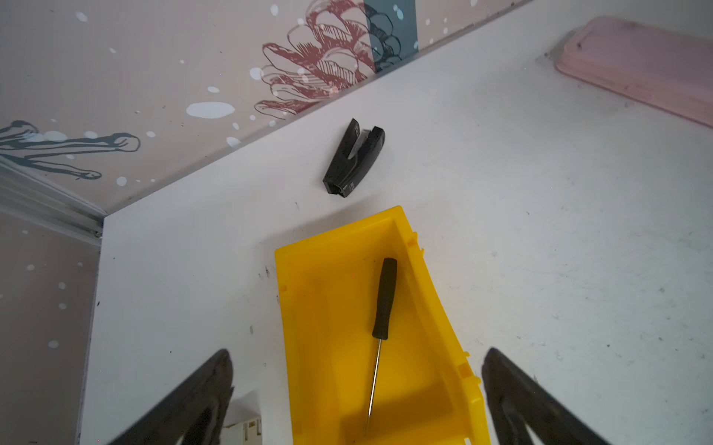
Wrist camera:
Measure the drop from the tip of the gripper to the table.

approx. 16.7 cm

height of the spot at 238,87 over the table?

approx. 5.6 cm

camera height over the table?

approx. 27.2 cm

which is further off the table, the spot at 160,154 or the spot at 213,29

the spot at 213,29

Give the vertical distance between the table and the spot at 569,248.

approx. 0.0 cm

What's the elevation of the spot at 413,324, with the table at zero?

approx. 0.0 cm

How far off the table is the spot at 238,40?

approx. 10.7 cm

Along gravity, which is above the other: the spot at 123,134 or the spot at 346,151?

the spot at 123,134

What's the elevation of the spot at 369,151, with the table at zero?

approx. 2.6 cm

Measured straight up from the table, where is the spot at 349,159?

approx. 2.6 cm

